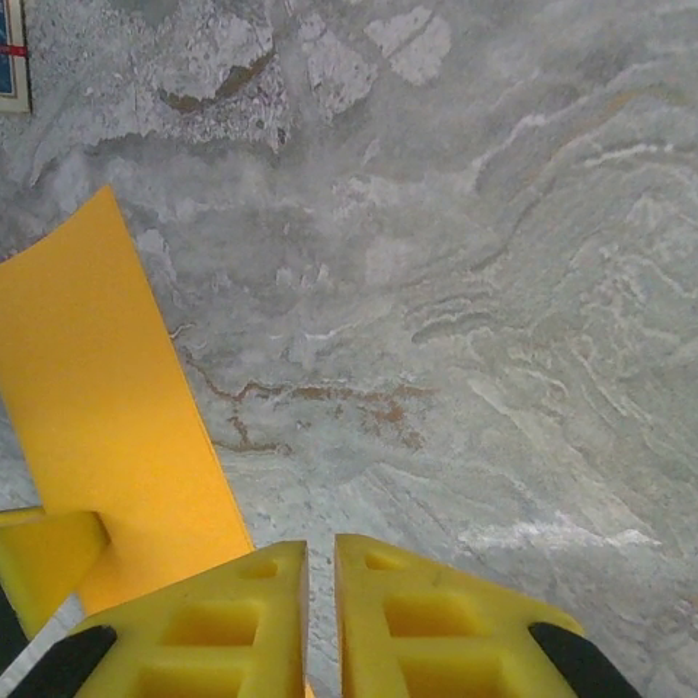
Input: What is the distance that the fingertips are from the orange-yellow paper at x=79, y=349?
Output: 0.138 metres
